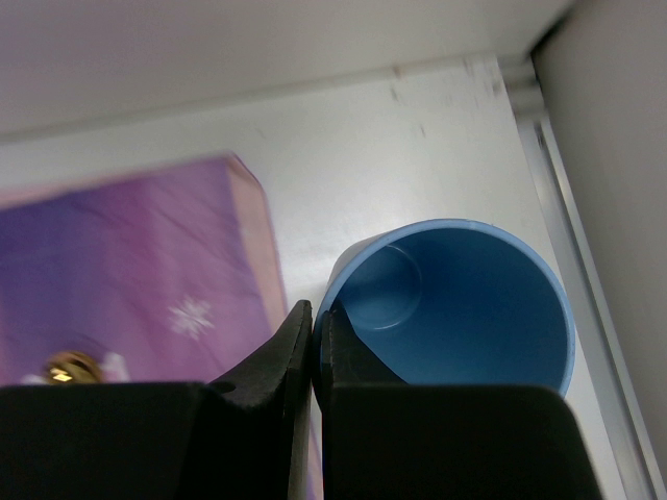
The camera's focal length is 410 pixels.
Depth of point (489, 326) from the viewer?
A. 36.2 cm
B. 17.2 cm
=> B
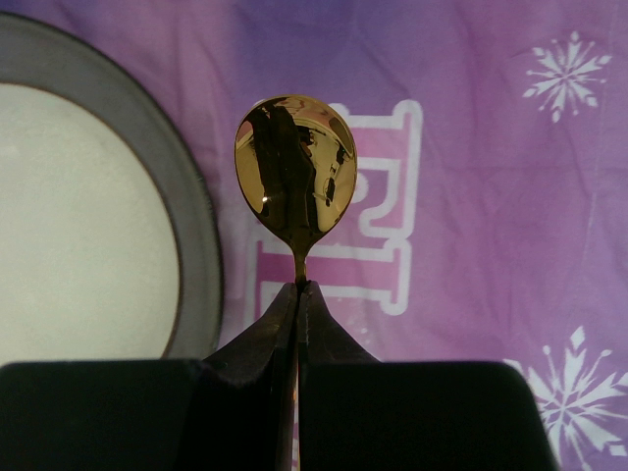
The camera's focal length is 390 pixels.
Depth of point (134, 130) from the viewer?
A. 5.7 cm
B. 16.3 cm
C. 9.6 cm
=> B
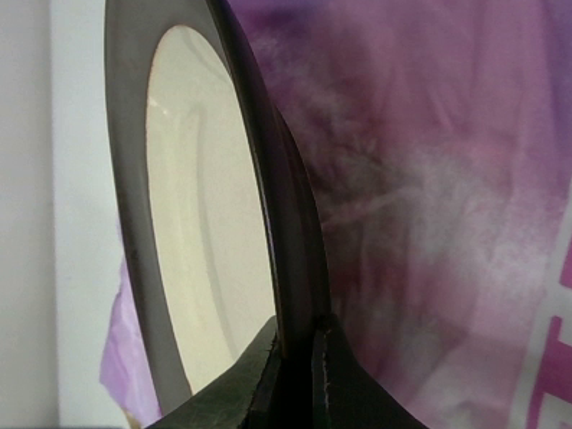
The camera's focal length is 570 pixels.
Depth of point (101, 346) from the viewer?
A. 114.5 cm
B. 25.7 cm
C. 12.2 cm
D. 54.3 cm
=> D
